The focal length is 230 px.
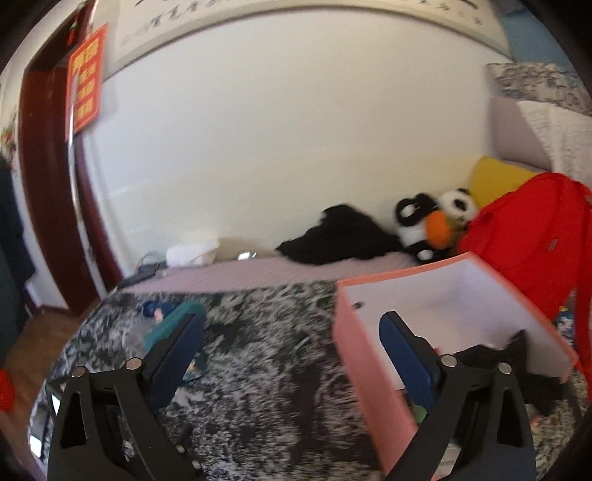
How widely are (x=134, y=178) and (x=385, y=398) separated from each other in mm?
944

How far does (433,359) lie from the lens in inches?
2.62

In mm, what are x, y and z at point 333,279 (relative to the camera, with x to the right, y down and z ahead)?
(106, 68, 546)

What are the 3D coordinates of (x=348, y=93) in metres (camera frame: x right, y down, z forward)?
(0.170, -0.463, 0.534)

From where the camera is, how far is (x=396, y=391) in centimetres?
16.8

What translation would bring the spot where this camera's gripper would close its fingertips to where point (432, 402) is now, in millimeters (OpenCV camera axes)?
(48, 15, -76)

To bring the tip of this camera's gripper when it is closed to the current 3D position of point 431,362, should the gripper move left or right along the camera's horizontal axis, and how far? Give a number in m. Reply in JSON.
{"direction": "right", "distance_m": 0.051}

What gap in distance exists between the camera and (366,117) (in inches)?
22.20

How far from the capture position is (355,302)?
35.8cm

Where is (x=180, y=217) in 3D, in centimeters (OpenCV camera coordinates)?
(-39.1, -12.2, 73.9)

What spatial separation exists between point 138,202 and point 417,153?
1007 mm

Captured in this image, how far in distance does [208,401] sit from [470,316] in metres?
0.53

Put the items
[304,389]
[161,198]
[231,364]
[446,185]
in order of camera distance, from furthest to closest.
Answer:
1. [161,198]
2. [446,185]
3. [231,364]
4. [304,389]

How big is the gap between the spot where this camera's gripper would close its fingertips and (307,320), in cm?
32.8

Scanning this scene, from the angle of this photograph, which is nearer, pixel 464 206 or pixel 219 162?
pixel 464 206

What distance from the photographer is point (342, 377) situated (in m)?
0.31

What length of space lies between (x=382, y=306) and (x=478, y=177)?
2.157 ft

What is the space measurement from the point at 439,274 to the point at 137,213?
38.56 inches

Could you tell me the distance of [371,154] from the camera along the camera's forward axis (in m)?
0.61

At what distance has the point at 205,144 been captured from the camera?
625mm

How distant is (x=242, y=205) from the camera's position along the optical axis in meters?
0.71

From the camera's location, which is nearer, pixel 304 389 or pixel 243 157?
pixel 304 389

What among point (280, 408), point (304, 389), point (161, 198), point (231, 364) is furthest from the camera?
point (161, 198)

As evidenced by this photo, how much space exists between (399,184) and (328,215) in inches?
10.14

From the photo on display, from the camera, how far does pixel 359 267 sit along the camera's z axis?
580 mm

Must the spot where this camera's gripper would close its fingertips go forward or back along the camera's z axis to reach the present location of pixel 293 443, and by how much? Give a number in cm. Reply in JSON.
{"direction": "forward", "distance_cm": 9.5}

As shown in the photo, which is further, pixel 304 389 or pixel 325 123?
pixel 325 123
